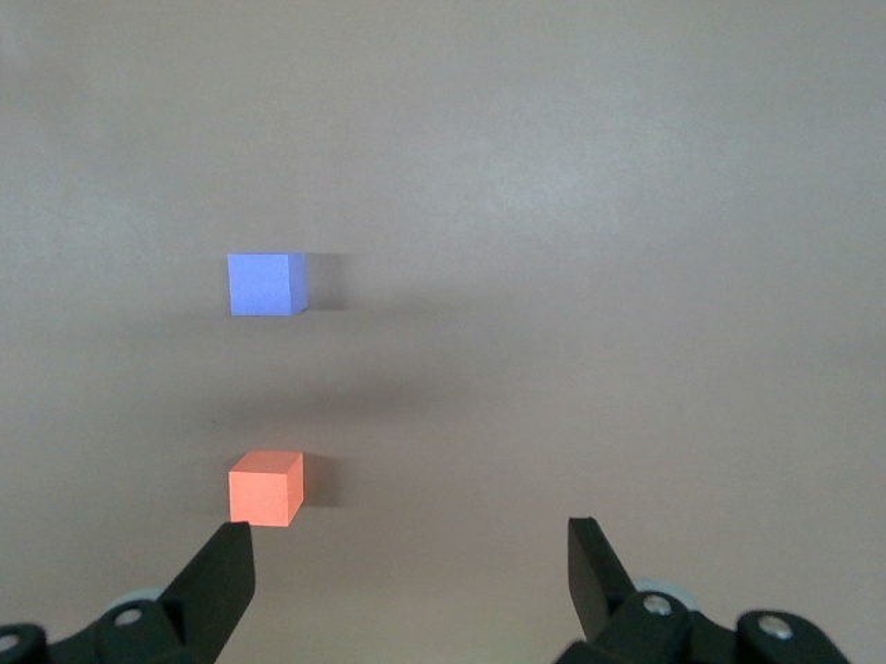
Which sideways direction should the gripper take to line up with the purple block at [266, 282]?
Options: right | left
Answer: left
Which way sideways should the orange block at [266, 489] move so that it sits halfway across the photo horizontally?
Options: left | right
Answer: right
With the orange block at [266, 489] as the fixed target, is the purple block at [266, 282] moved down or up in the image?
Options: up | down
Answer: down
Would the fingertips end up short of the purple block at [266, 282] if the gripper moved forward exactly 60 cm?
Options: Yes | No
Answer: No
